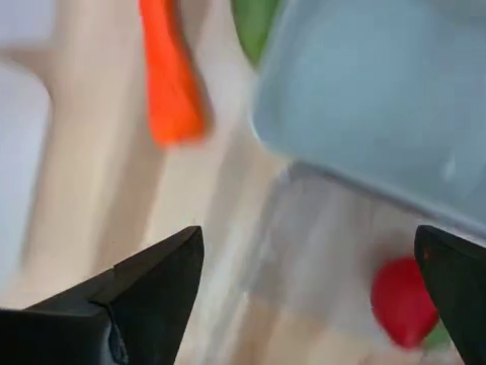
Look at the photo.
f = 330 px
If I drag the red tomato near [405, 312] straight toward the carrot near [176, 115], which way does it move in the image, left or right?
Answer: left
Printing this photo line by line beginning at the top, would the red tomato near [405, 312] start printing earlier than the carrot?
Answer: no
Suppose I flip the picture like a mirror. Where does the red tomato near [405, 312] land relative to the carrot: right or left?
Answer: left
